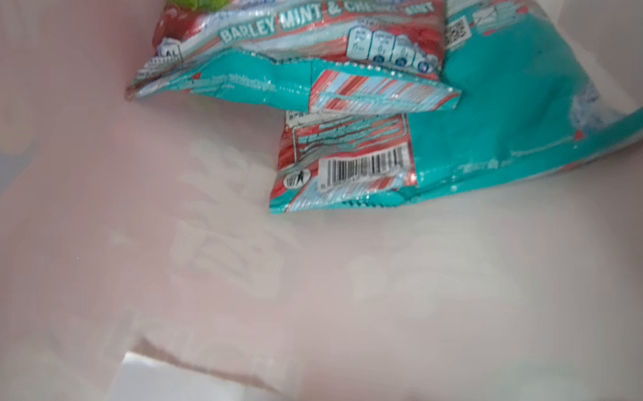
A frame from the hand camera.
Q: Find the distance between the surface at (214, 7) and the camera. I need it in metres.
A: Looks like 0.156 metres.
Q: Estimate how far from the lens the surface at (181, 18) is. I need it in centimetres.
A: Roughly 15.9 centimetres.
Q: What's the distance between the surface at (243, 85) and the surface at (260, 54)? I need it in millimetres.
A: Around 13 millimetres, point to point.
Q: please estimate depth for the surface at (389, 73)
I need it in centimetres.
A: The surface at (389, 73) sits about 15.9 centimetres away.
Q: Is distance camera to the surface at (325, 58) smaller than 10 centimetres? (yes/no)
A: no
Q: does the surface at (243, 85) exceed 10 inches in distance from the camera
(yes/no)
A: no
